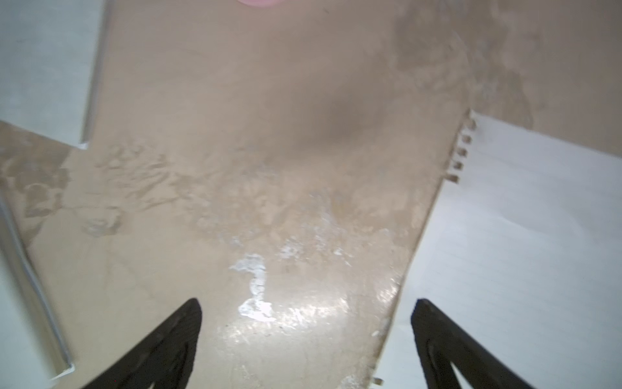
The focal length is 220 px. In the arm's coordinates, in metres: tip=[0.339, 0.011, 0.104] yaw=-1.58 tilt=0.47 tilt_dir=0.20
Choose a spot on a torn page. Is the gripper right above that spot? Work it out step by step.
Torn page: at (522, 252)
Going straight down, the gripper lands at: (319, 256)
Error right in the image ≈ 0.153 m
Error up in the image ≈ 0.009 m
Image right, in the arm's axes = (cos(yaw), sin(yaw)) = (cos(-1.58), sin(-1.58)) = (-0.009, -1.000)
Image up, in the arm's axes = (-sin(yaw), cos(yaw)) = (1.000, -0.009)
Move = error right × image right + error up × image up = 0.153 × (-0.009, -1.000) + 0.009 × (1.000, -0.009) = (0.008, -0.153) m
New position = tip + move = (0.339, 0.011) + (0.008, -0.153) = (0.347, -0.142) m
Distance to move = √(0.008² + (-0.153)²) = 0.153 m
Lined up (within 0.02 m)? 0.153 ≥ 0.02, so no
